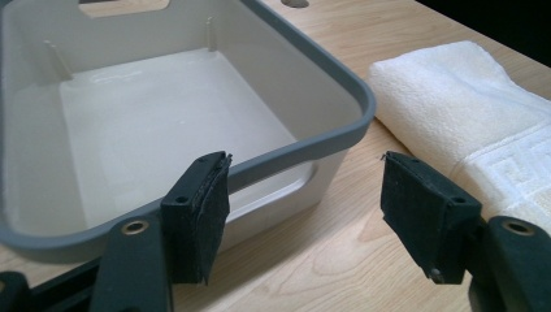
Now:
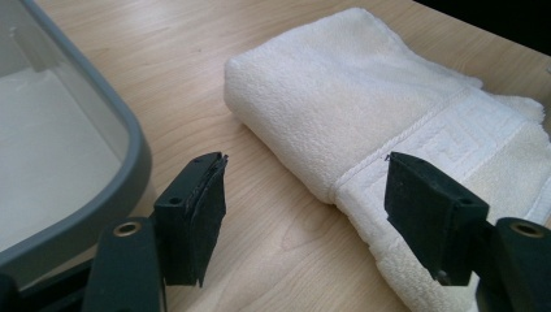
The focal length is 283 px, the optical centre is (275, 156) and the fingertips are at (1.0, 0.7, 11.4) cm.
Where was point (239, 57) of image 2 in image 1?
[383, 63]
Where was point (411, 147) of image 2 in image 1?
[523, 146]
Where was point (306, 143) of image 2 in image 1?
[440, 129]
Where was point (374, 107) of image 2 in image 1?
[496, 112]
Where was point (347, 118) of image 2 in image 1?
[475, 116]
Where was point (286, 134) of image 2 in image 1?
[422, 121]
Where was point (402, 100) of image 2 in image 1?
[516, 112]
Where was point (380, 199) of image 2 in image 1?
[499, 174]
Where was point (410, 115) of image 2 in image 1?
[523, 122]
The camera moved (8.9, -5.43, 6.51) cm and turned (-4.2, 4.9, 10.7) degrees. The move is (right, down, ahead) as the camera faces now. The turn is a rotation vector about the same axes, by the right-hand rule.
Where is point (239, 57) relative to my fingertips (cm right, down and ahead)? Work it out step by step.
Match in image 1: (383, 63)
Lens distortion: small
With the camera's turn undone = (383, 63) rotated by (4.2, -4.9, -10.7) degrees = (338, 26)
Parallax in x = 338 − 239 = 99 px
Pixels from centre = 338 − 275 = 63 px
Depth = (focal length × move right − pixels from centre × move ahead) ÷ parallax = (283 × 8.9 − 63 × 6.51) ÷ 99 = (2518.7 − 410.13) ÷ 99 = 2108.57 ÷ 99 = 21.3 cm
Right of the camera = (x − centre x) × depth ÷ focal length = (239 − 275) × 21.3 ÷ 283 = -2.7 cm
Down from the camera = (y − centre y) × depth ÷ focal length = (57 − 156) × 21.3 ÷ 283 = -7.5 cm
Offset = (right, down, depth) − fingertips = (-2.7, -7.5, 21.3) − (1.0, 0.7, 11.4) = (-3.7, -8.2, 9.9) cm
Would the fingertips close on that exact spot? no
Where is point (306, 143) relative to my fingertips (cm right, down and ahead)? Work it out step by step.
Match in image 1: (440, 129)
Lens distortion: small
With the camera's turn undone = (440, 129) rotated by (4.2, -4.9, -10.7) degrees = (402, 82)
Parallax in x = 402 − 306 = 96 px
Pixels from centre = 402 − 275 = 127 px
Depth = (focal length × move right − pixels from centre × move ahead) ÷ parallax = (283 × 8.9 − 127 × 6.51) ÷ 96 = (2518.7 − 826.77) ÷ 96 = 1691.93 ÷ 96 = 17.6 cm
Right of the camera = (x − centre x) × depth ÷ focal length = (306 − 275) × 17.6 ÷ 283 = 1.9 cm
Down from the camera = (y − centre y) × depth ÷ focal length = (143 − 156) × 17.6 ÷ 283 = -0.8 cm
Offset = (right, down, depth) − fingertips = (1.9, -0.8, 17.6) − (1.0, 0.7, 11.4) = (0.9, -1.5, 6.2) cm
Would the fingertips close on that exact spot? no
